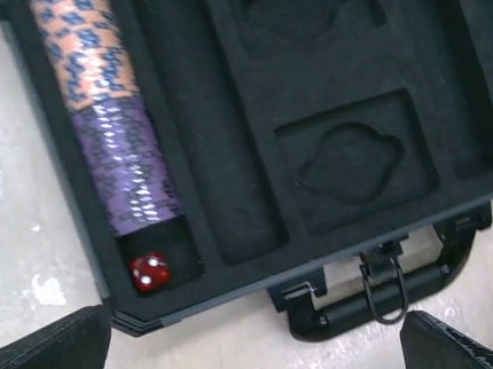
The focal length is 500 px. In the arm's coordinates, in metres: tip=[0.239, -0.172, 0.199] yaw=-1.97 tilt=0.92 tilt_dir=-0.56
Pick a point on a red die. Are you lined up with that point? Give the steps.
Red die: at (149, 267)
Spot straight below the gripper: (215, 293)
Error right in the picture: about -0.037 m
Error up in the picture: about 0.015 m
Picture right, in the arm's axes = (cos(yaw), sin(yaw)) = (cos(-1.97), sin(-1.97)) = (-0.389, -0.921)
Picture up, in the arm's axes = (-sin(yaw), cos(yaw)) = (0.921, -0.389)
Move = error right * picture right + error up * picture up = -0.037 * (-0.389, -0.921) + 0.015 * (0.921, -0.389) = (0.028, 0.028) m
Target = tip + move = (0.239, -0.172) + (0.028, 0.028) = (0.267, -0.144) m
Distance to move = sqrt(0.028^2 + 0.028^2) = 0.040 m
Lined up (within 0.02 m)? 0.040 >= 0.02, so no
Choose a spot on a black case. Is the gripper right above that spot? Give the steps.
Black case: at (355, 79)
Spot straight below the gripper: (215, 293)
Error right in the picture: about 0.082 m
Error up in the picture: about 0.129 m
Picture right, in the arm's axes = (cos(yaw), sin(yaw)) = (cos(-1.97), sin(-1.97)) = (-0.389, -0.921)
Picture up, in the arm's axes = (-sin(yaw), cos(yaw)) = (0.921, -0.389)
Move = error right * picture right + error up * picture up = 0.082 * (-0.389, -0.921) + 0.129 * (0.921, -0.389) = (0.087, -0.126) m
Target = tip + move = (0.239, -0.172) + (0.087, -0.126) = (0.326, -0.298) m
Distance to move = sqrt(0.087^2 + (-0.126)^2) = 0.153 m
Lined up (within 0.02 m)? 0.153 >= 0.02, so no
